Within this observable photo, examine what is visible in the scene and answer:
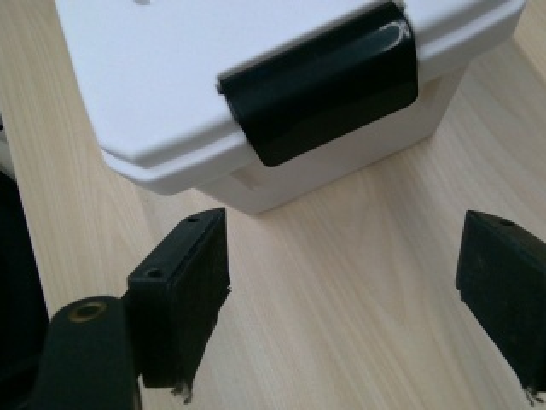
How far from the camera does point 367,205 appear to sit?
25.8 centimetres

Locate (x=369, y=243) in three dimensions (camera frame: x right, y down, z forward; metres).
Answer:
(0.067, 0.027, 0.252)

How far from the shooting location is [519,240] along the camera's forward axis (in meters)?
0.077

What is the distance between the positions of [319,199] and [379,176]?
0.150ft

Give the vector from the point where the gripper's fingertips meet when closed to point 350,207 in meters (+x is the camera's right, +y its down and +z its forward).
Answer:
(0.036, -0.005, 0.150)

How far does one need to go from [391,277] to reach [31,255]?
14.11 inches

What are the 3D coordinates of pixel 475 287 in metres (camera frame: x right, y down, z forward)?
(0.052, 0.021, 0.091)

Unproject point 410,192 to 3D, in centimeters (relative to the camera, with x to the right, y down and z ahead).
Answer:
(9.7, -0.9, 25.3)

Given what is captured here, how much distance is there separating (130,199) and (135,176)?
17.1 cm

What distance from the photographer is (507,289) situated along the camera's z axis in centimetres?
7.7

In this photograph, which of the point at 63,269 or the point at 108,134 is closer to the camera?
the point at 108,134

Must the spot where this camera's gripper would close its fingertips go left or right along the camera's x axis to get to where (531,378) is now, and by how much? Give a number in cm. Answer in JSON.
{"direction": "right", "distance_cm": 3.2}

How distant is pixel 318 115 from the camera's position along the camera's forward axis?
0.435 feet

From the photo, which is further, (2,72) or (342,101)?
(2,72)

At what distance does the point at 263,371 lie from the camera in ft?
0.821

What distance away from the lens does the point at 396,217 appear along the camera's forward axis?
0.251 m

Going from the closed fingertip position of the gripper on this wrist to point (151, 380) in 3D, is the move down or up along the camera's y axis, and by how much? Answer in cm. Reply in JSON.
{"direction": "down", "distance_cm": 2.8}

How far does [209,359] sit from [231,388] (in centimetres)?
2.5

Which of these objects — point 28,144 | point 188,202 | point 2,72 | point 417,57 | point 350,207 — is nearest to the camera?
point 417,57

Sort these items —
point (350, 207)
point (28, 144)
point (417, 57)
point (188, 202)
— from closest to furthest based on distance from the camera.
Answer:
point (417, 57) → point (350, 207) → point (188, 202) → point (28, 144)

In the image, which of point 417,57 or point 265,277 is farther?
point 265,277

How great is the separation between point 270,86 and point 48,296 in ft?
0.882

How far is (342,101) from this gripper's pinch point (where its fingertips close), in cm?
4.8

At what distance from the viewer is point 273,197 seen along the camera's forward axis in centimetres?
24.5

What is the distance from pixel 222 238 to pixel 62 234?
0.857 ft

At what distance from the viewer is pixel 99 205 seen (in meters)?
0.310

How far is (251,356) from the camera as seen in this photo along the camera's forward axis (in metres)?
0.254
